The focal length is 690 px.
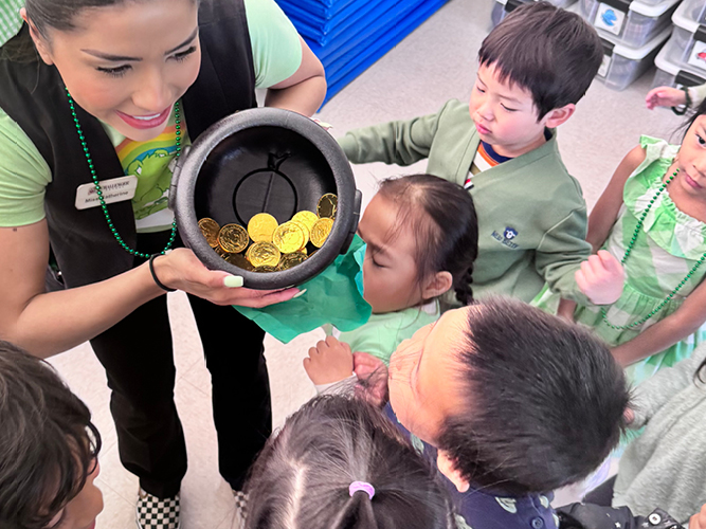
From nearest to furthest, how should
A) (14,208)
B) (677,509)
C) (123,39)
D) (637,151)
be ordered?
1. (123,39)
2. (14,208)
3. (677,509)
4. (637,151)

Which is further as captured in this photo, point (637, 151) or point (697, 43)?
point (697, 43)

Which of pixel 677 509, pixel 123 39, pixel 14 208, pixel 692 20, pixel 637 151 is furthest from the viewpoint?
pixel 692 20

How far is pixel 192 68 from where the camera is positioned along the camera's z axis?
0.89 metres

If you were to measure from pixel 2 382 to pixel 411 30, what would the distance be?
8.62 feet

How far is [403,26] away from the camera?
296 centimetres

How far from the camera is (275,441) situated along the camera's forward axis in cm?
86

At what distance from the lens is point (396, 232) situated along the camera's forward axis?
1309 millimetres

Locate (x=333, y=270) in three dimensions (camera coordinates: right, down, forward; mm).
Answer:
(-30, 9, 1070)

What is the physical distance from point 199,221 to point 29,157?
0.83 feet

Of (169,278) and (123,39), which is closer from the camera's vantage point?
(123,39)

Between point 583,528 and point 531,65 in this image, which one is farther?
point 531,65

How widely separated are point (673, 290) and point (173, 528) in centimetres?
125

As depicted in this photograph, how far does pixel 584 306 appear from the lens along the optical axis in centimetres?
151

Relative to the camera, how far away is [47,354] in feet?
3.51

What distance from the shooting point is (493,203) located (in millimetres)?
1430

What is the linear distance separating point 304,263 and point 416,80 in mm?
2066

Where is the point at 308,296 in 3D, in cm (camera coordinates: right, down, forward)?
(-7, 5, 105)

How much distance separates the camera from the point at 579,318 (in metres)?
1.59

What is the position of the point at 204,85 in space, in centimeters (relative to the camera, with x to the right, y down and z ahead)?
(-22, -27, 102)

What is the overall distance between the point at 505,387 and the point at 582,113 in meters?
2.19

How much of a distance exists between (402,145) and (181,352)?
2.93 ft

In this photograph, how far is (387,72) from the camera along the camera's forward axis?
2.85 m
